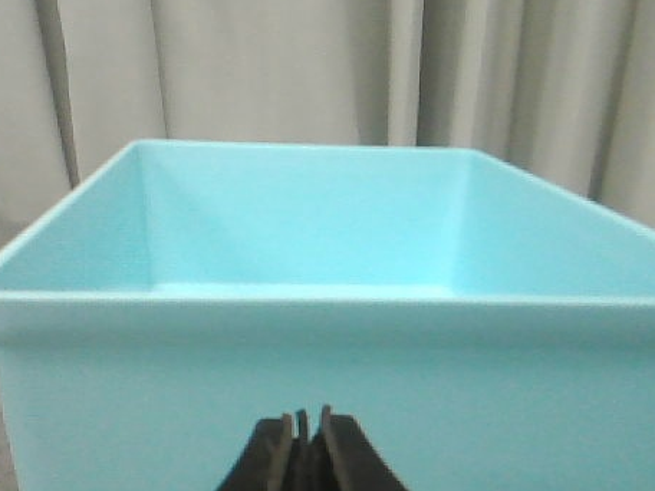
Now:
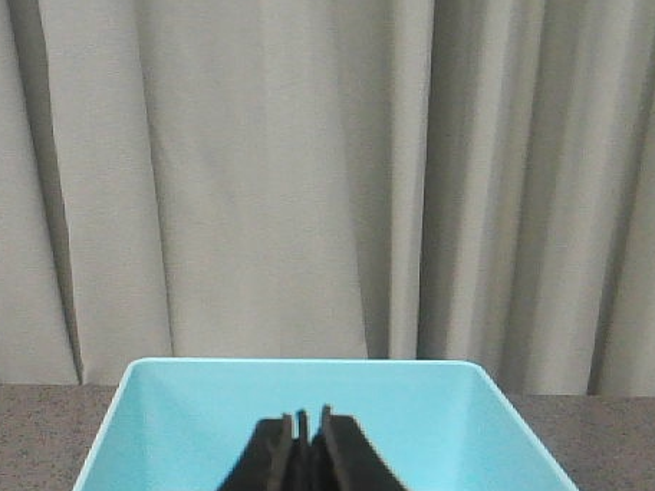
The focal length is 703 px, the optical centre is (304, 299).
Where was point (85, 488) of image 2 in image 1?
[95, 191]
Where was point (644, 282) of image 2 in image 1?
[642, 117]
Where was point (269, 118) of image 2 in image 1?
out of view
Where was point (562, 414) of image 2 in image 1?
hidden
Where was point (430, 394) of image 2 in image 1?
[430, 181]
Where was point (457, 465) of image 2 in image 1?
[457, 255]
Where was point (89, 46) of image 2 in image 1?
out of view
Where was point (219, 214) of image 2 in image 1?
[217, 41]
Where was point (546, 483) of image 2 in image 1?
[546, 203]
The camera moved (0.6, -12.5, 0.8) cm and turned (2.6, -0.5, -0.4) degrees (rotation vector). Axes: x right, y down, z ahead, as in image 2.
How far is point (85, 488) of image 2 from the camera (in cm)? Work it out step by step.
Match in image 1: (95, 191)
Lens distortion: small
With the camera's turn undone = (95, 191) rotated by (-2.6, 0.5, 0.4) degrees = (104, 222)
Parallax in y = 222 - 488 = -266 px
Pixels from centre = 222 - 299 = -77 px
Depth = (focal length * move down - pixels from centre * move ahead) / parallax = (703 * (-12.5) - (-77) * 0.8) / (-266) = (-8787.5 - (-61.6)) / (-266) = -8725.9 / (-266) = 32.8 cm
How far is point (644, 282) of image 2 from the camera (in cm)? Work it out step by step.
Match in image 1: (642, 117)
Lens distortion: small
With the camera's turn undone = (642, 117) rotated by (-2.6, 0.5, 0.4) degrees = (647, 152)
Parallax in y = 152 - 282 = -130 px
Pixels from centre = 152 - 299 = -147 px
Depth = (focal length * move down - pixels from centre * move ahead) / parallax = (703 * (-12.5) - (-147) * 0.8) / (-130) = (-8787.5 - (-117.6)) / (-130) = -8669.9 / (-130) = 66.7 cm
